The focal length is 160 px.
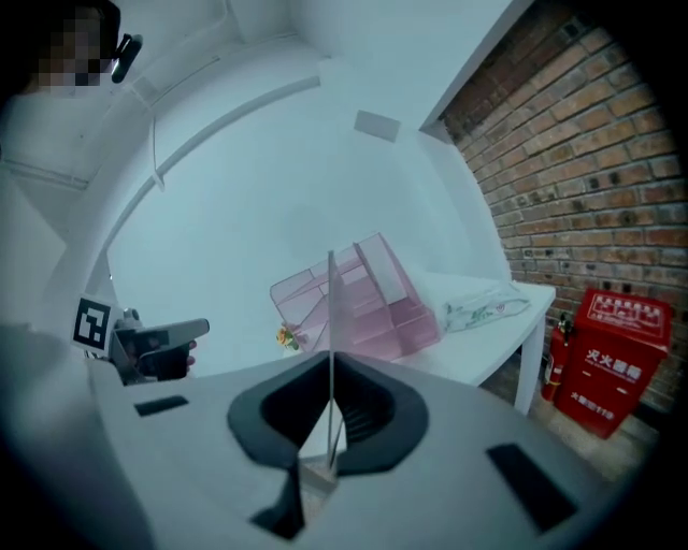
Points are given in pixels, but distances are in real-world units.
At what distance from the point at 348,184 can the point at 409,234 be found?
0.389 meters

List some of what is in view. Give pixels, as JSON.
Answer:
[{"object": "pink mesh desk organizer", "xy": [366, 301]}, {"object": "notebook", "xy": [331, 321]}, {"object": "clear plastic packet", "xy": [485, 305]}]

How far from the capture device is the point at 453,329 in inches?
12.25

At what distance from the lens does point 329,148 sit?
718 millimetres

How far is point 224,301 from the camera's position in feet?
2.482

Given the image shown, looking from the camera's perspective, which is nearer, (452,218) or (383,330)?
(383,330)

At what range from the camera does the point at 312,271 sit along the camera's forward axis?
63.9 cm

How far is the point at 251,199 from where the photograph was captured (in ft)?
2.377

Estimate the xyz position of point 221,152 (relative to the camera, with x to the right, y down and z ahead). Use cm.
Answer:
(-67.9, -71.1, 69.2)

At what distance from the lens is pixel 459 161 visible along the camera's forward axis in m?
0.583

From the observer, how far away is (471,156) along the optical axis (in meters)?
0.527

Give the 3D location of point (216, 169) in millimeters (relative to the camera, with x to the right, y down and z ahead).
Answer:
(-693, -596, 700)

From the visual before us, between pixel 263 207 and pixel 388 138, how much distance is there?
753 millimetres

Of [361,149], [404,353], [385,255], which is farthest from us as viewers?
[361,149]

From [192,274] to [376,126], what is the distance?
1271 millimetres

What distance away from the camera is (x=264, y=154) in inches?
27.88

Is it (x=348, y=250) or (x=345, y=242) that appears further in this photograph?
(x=345, y=242)

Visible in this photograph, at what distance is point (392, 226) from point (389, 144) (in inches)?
18.54
